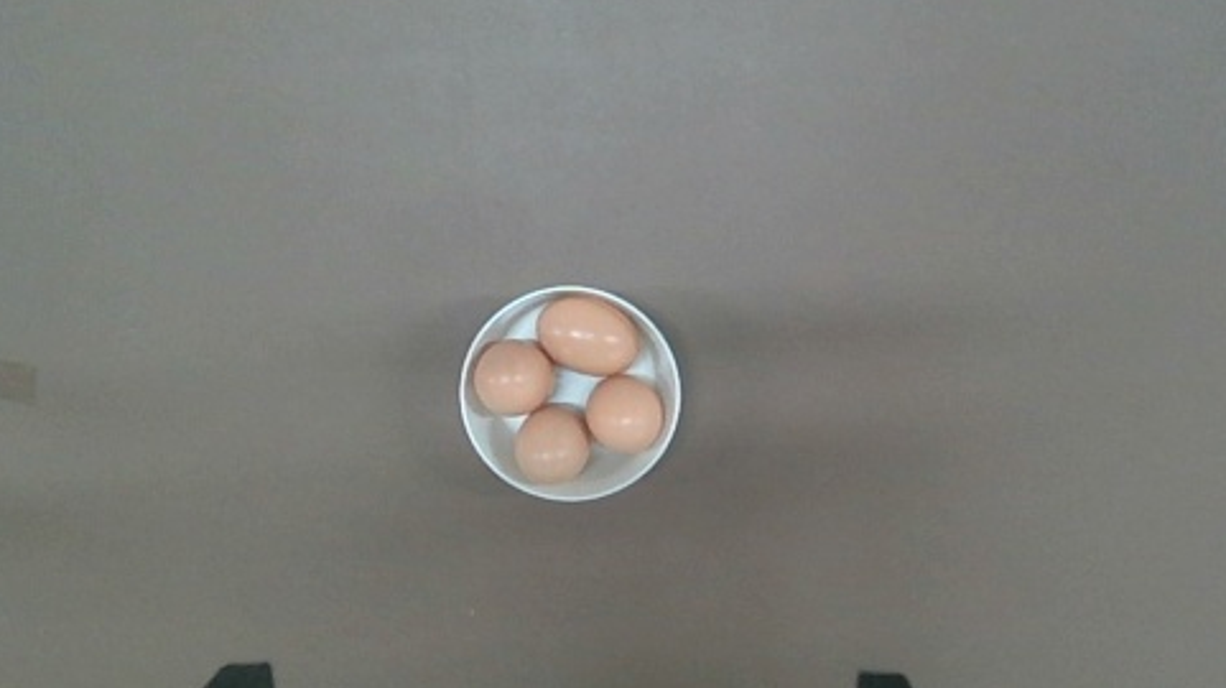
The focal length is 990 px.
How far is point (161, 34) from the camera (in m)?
0.545
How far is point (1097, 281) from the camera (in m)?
0.575
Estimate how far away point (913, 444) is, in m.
0.589
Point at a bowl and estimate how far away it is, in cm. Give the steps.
Location: (610, 472)
Opposite edges: (460, 393), (679, 393)
Size in the image = 679 - 460 = 219 px
Actual size ~ 12.1 cm
Distance = focal length * actual size / size in the image = 990 * 12.1 / 219 = 54.7 cm
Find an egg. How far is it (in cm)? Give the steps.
Location: (587, 332)
Opposite edges: (539, 336), (638, 336)
Size in the image = 638 - 539 = 99 px
Actual size ~ 5.4 cm
Distance = focal length * actual size / size in the image = 990 * 5.4 / 99 = 54.0 cm
